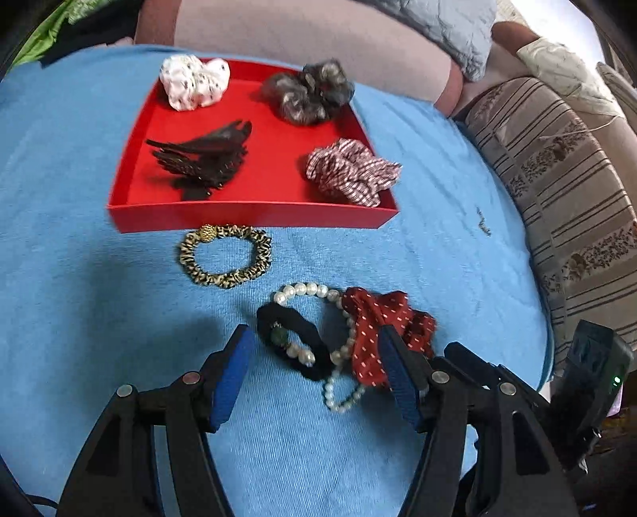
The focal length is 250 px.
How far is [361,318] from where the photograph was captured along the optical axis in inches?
6.13

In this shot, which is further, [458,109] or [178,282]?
[458,109]

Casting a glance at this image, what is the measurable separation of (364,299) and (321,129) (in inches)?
8.46

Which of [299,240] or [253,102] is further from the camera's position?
[253,102]

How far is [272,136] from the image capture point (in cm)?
22.8

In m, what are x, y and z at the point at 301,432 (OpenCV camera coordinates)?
(-0.010, 0.114, 0.139)

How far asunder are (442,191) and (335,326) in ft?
0.90

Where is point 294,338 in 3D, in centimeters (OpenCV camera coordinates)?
(-1.5, 5.0, 16.3)

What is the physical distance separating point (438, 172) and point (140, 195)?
0.40 metres

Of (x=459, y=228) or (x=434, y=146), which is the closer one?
(x=459, y=228)

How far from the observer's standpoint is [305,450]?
5.26 inches

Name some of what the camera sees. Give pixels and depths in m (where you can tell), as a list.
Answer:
- white scrunchie [195,81]: 0.173 m
- red tray [254,216]: 0.172 m
- grey scrunchie [311,93]: 0.235 m
- checked scrunchie [352,172]: 0.199 m
- blue cloth [99,278]
- leopard-print hair tie [224,256]

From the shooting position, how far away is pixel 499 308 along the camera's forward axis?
0.28 m

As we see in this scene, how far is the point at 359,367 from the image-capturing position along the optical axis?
13.9 centimetres

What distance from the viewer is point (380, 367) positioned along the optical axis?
0.14 m

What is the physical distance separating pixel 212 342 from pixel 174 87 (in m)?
0.24

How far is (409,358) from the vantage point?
0.273 feet

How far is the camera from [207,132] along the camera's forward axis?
19.8cm
